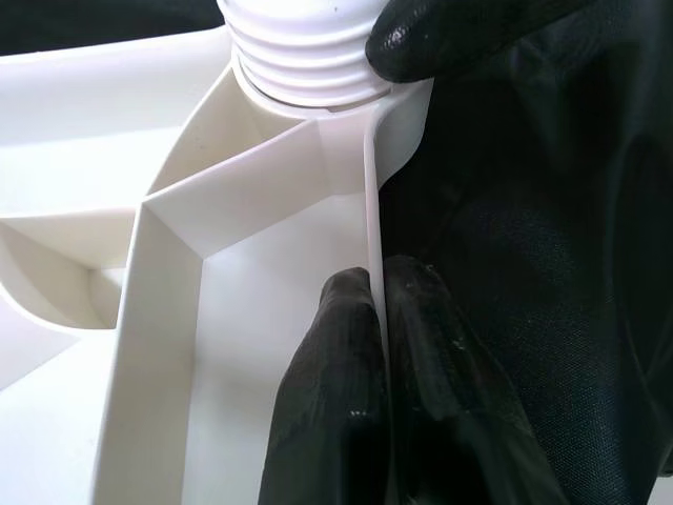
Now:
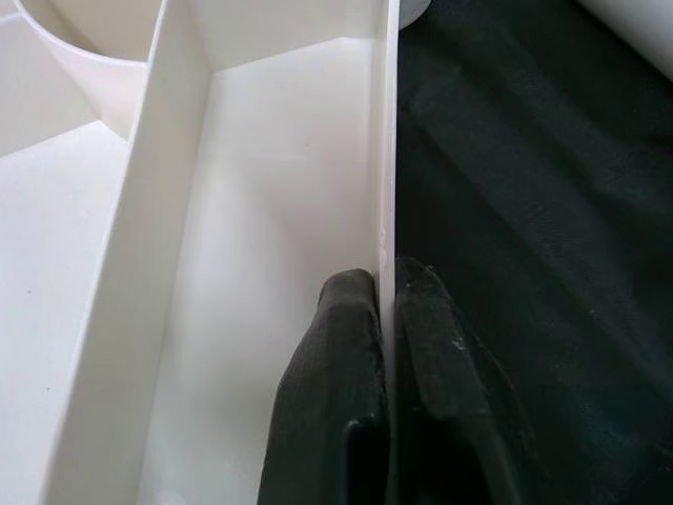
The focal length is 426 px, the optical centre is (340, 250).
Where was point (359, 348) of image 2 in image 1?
on the gripper
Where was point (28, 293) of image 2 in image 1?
out of view
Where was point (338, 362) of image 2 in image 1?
on the gripper
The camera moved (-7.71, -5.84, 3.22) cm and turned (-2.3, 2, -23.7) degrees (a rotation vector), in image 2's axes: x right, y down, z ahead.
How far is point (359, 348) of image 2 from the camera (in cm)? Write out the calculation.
Same point in image 1: it moves with the camera, so can't triangulate
Depth ≈ 6.4 cm
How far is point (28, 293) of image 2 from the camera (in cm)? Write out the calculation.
Same point in image 1: out of view, so can't triangulate
Depth ≈ 15.6 cm
